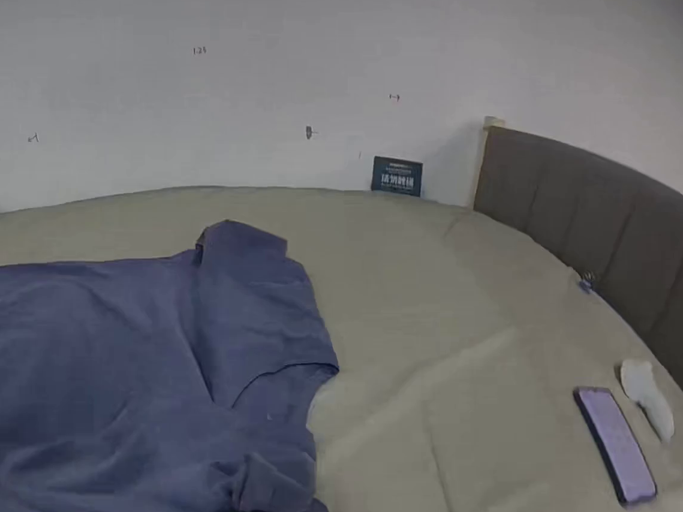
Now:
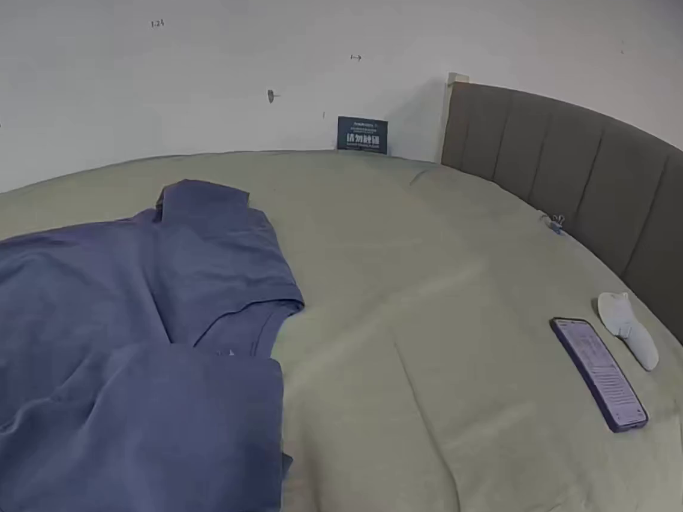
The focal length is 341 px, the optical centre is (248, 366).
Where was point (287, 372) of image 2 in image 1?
[320, 447]
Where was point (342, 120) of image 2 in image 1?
[378, 160]
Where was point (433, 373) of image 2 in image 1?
[459, 451]
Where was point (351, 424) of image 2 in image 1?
[378, 502]
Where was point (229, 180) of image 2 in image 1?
[268, 225]
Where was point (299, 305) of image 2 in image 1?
[334, 370]
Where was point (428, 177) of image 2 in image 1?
[462, 227]
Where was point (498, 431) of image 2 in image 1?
[514, 511]
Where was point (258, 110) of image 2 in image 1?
[295, 146]
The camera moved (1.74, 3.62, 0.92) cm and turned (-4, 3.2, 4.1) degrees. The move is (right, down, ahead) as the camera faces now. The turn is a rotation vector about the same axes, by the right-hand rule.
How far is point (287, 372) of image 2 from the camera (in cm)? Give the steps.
Same point in image 1: (320, 447)
Lens distortion: small
Without the rotation = (320, 447) rotated by (4, -3.2, -4.1) degrees = (304, 417)
Parallax in y = 417 - 372 = 45 px
Pixels from centre = 417 - 366 = 51 px
Depth = (focal length * move down - pixels from centre * move ahead) / parallax = (341 * 3.62 - 51 * 0.92) / 45 = (1234.42 - 46.92) / 45 = 1187.5 / 45 = 26.4 cm
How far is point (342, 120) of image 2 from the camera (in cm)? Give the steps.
Same point in image 1: (378, 160)
Lens distortion: too large to triangulate
Estimated depth: about 89.6 cm
